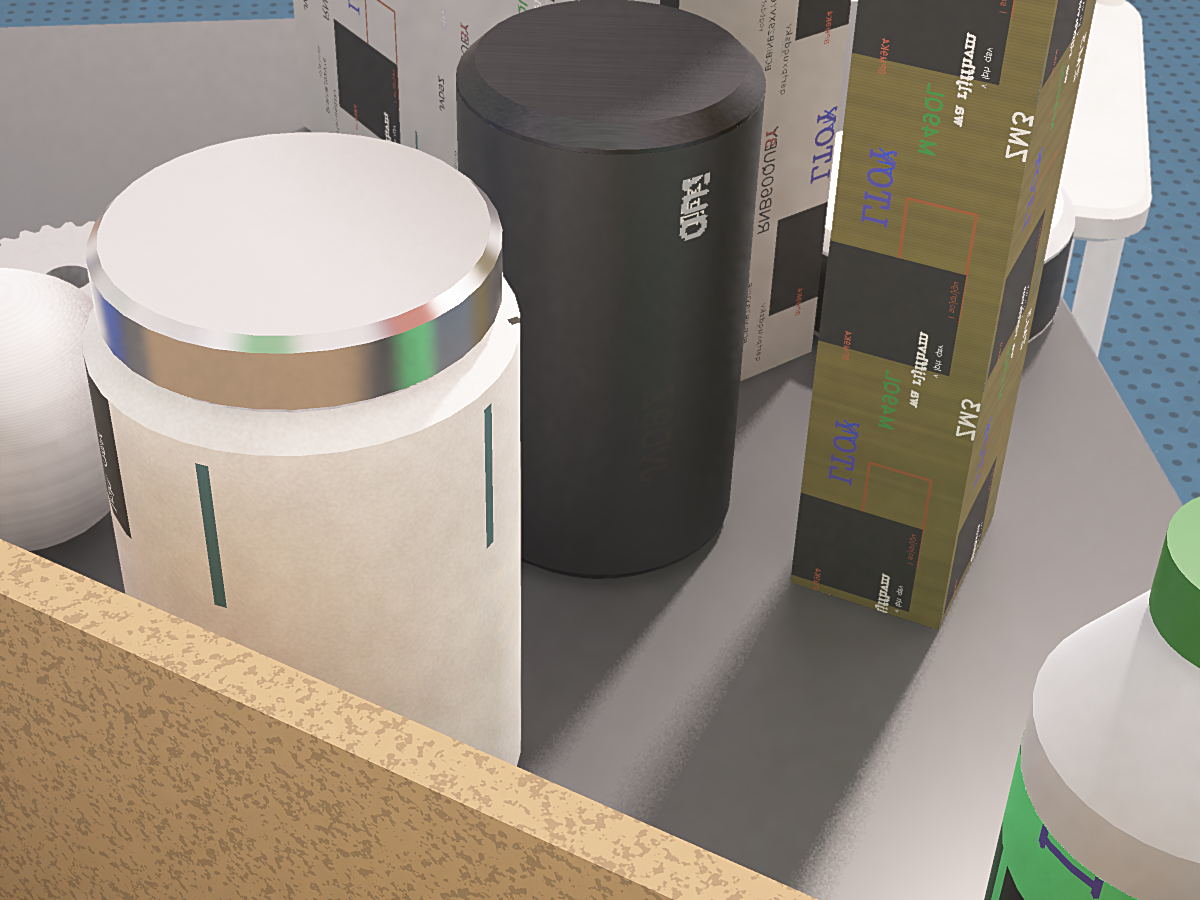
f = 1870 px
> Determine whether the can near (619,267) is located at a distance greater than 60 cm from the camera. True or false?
false
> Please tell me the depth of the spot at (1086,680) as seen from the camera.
29.2 cm
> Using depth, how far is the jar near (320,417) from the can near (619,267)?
10.5 cm
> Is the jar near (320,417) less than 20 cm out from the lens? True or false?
false
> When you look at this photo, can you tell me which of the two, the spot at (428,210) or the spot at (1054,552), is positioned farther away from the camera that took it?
the spot at (1054,552)
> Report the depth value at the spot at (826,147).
48.3 cm
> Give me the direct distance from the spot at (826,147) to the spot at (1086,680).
22.4 cm
